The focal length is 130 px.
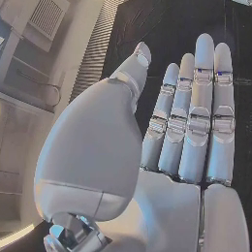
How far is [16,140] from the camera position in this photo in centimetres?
144.1

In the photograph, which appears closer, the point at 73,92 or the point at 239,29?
the point at 239,29

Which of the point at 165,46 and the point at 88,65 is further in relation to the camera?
the point at 88,65

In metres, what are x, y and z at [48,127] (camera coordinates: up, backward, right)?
(-0.053, -1.764, -1.133)

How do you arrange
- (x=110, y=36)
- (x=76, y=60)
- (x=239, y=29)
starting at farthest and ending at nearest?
(x=76, y=60) > (x=110, y=36) > (x=239, y=29)

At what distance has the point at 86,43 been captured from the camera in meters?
1.662

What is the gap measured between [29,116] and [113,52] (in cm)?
167.7

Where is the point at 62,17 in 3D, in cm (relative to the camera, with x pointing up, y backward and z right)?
(151.2, -186.8, -118.6)

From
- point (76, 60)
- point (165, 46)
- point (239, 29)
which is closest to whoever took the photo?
point (239, 29)

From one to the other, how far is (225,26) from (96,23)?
161.7cm

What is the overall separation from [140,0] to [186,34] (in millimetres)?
668

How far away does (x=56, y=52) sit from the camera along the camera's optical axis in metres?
1.929

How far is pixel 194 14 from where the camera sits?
0.704m

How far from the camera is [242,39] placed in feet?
1.630

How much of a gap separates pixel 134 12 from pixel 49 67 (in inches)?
66.21

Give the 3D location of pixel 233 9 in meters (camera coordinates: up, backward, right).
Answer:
(0.570, -0.525, 0.704)

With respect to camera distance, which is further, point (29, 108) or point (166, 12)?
point (29, 108)

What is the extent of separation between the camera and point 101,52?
137.8 centimetres

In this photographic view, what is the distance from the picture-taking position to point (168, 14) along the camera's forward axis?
841mm

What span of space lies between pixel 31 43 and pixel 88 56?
107.0 centimetres

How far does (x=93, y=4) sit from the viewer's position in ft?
5.831

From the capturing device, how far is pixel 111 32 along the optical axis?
133.4 cm

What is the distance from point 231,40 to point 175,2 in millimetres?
541
